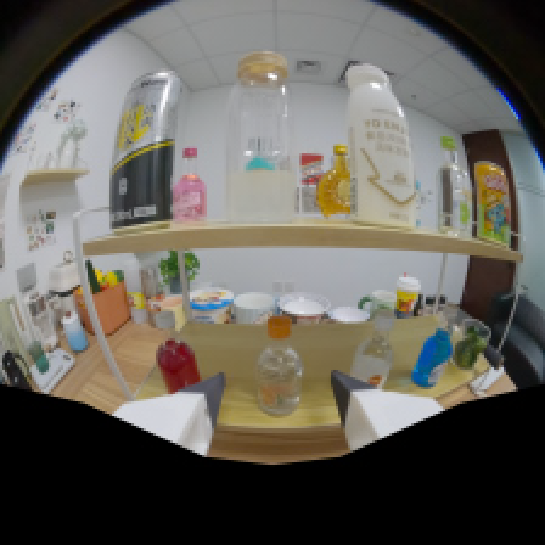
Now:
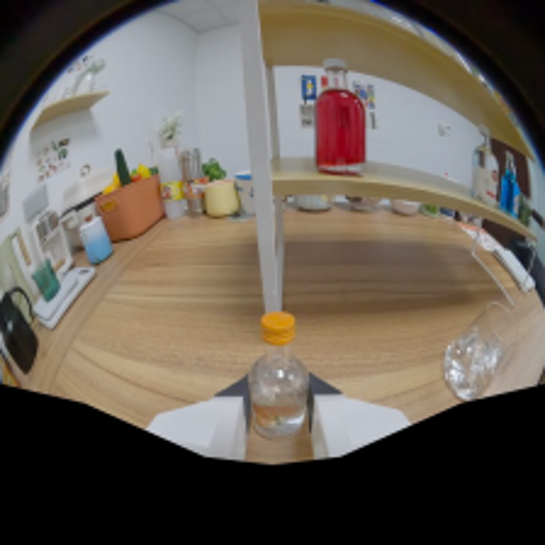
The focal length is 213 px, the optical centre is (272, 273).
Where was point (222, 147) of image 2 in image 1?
hidden
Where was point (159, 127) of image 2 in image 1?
hidden
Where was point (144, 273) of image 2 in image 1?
[108, 380]
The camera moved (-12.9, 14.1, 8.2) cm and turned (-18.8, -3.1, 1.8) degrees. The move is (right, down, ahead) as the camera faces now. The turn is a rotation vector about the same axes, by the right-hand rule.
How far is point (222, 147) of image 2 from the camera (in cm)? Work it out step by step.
Same point in image 1: hidden, so can't triangulate
Estimated depth ≈ 165.7 cm
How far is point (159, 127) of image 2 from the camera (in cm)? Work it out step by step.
Same point in image 1: hidden, so can't triangulate
Estimated depth ≈ 96.2 cm
